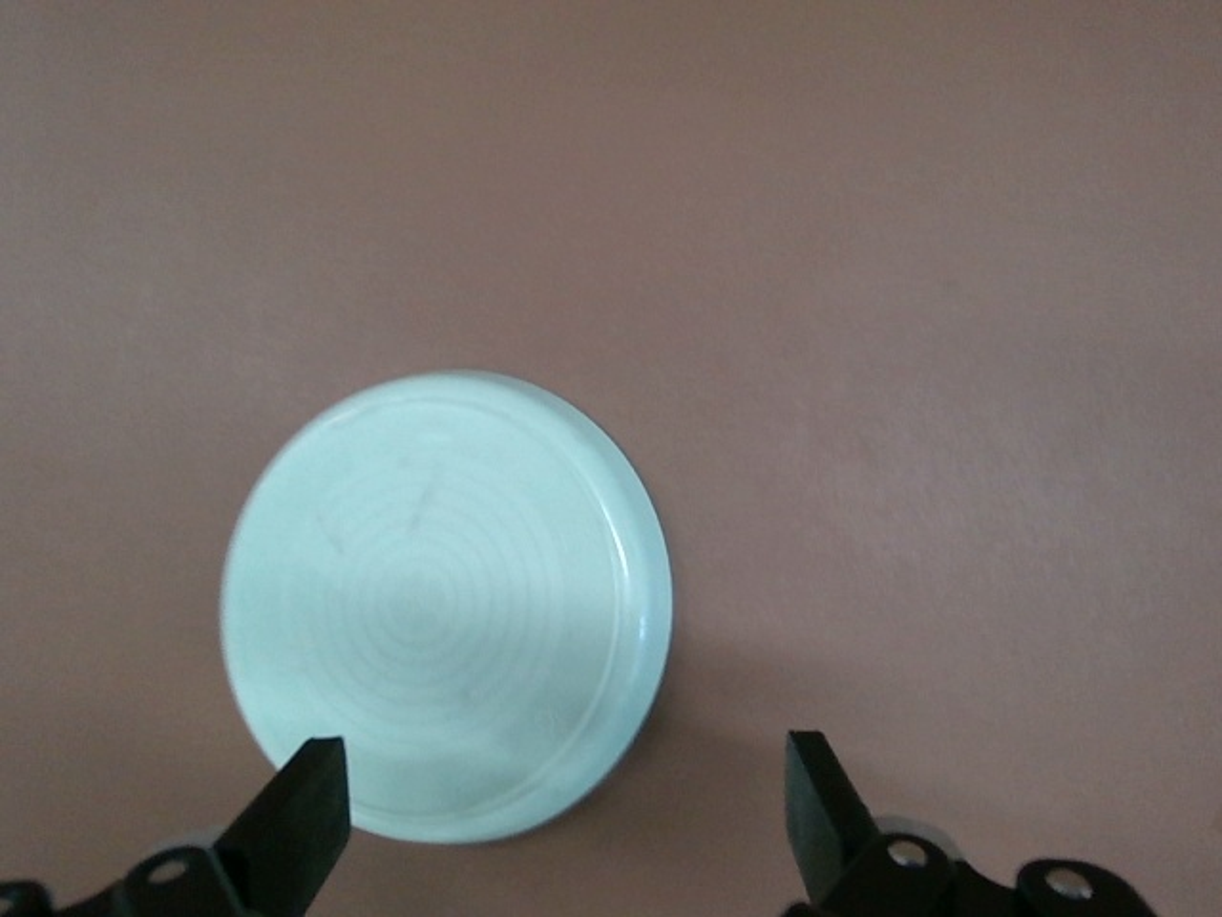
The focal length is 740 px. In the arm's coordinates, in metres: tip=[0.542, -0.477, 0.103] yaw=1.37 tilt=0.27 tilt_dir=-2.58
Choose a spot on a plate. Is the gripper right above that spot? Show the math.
Plate: pixel (447, 583)
Going straight down, the gripper lands at: (641, 672)
Error right in the picture ≈ -0.070 m
Error up in the picture ≈ 0.032 m
Picture right, in the arm's axes = (cos(yaw), sin(yaw)) = (cos(1.37), sin(1.37)) = (0.199, 0.980)
Picture up, in the arm's axes = (-sin(yaw), cos(yaw)) = (-0.980, 0.199)
Move = error right × picture right + error up × picture up = -0.070 × (0.199, 0.980) + 0.032 × (-0.980, 0.199) = (-0.045, -0.062) m
Target = tip + move = (0.542, -0.477) + (-0.045, -0.062) = (0.497, -0.539) m
Distance to move = √((-0.045)² + (-0.062)²) = 0.077 m
Lined up (within 0.02 m)? 0.077 ≥ 0.02, so no
